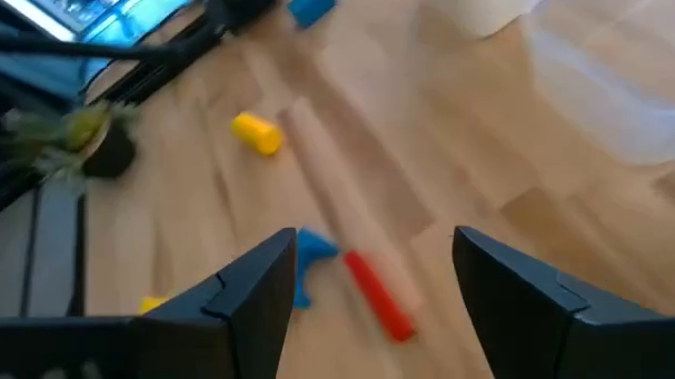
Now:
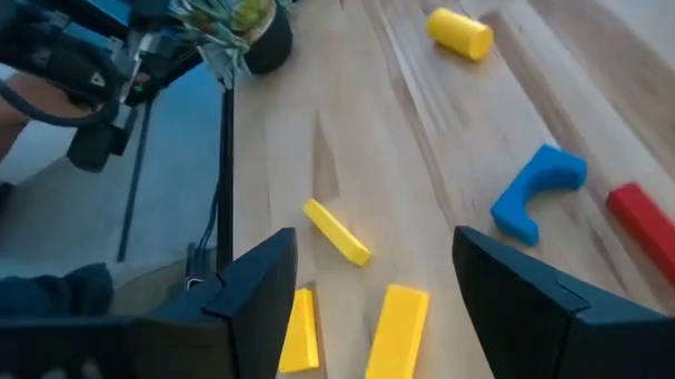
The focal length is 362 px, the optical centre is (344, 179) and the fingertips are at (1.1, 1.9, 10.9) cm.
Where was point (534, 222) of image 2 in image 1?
[309, 289]
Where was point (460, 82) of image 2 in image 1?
[262, 174]
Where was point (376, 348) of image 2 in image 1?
out of view
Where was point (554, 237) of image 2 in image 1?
[322, 298]
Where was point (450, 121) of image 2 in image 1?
[255, 209]
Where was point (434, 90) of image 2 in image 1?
[243, 182]
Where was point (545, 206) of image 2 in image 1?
[318, 273]
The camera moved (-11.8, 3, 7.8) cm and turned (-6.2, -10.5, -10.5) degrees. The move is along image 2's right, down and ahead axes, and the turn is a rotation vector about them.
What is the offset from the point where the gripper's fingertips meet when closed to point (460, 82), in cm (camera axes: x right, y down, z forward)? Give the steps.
Match in image 1: (262, 174)
Lens distortion: small
Without the rotation = (262, 174) rotated by (6.2, 10.5, 10.5) degrees = (335, 127)
Shift in x = 335 - 460 = -125 px
Pixels from centre = 335 - 344 = -9 px
Depth = (focal length · move right - pixels from centre · move ahead) / shift = (362 · (-11.8) - (-9) · 7.8) / (-125) = (-4271.6 - (-70.2)) / (-125) = -4201.4 / (-125) = 33.6 cm
Right of the camera ≈ 10.9 cm
Down from the camera ≈ -9.1 cm
Offset = (right, down, depth) - fingertips = (10.9, -9.1, 33.6) - (1.1, 1.9, 10.9) = (9.8, -11.0, 22.7) cm
Would the fingertips close on that exact spot? no
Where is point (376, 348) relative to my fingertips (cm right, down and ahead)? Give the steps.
Match in image 1: out of view, so can't triangulate
Estimated depth ≈ 25.2 cm
Right of the camera = (x - centre x) · depth / focal length = (376 - 344) · 25.2 / 362 = 2.2 cm
Down from the camera = (y - centre y) · depth / focal length = (348 - 179) · 25.2 / 362 = 11.8 cm
Offset = (right, down, depth) - fingertips = (2.2, 11.8, 25.2) - (1.1, 1.9, 10.9) = (1.1, 9.9, 14.3) cm
Would the fingertips close on that exact spot? no
